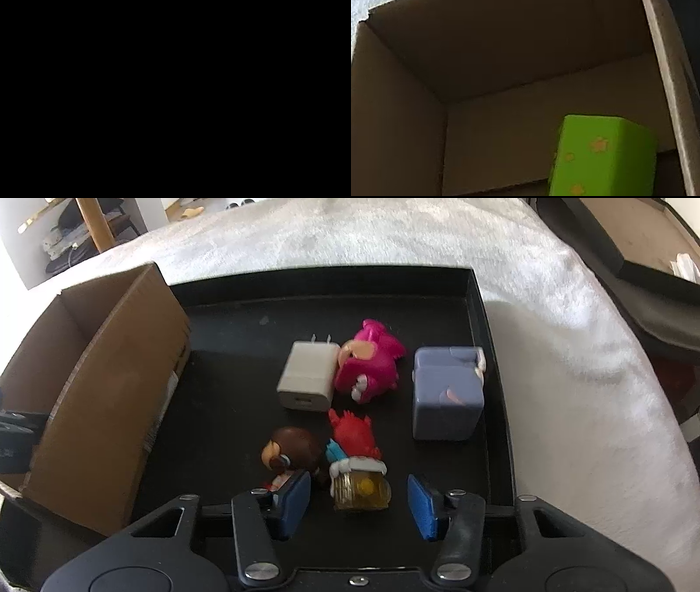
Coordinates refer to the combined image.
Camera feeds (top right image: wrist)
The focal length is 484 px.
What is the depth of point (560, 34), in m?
0.259
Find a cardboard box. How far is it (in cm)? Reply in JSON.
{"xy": [516, 56], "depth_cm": 27.4}
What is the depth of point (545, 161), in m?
0.267
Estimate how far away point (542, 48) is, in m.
0.269
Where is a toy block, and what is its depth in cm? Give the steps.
Location: (603, 173)
Edges: (550, 173), (654, 185)
Size in pixels = √((654 - 550)² + (185 - 173)²) = 105 px
Physical size ≈ 4.7 cm
Depth = focal length × physical size / size in pixels = 484 × 4.7 / 105 = 21.7 cm
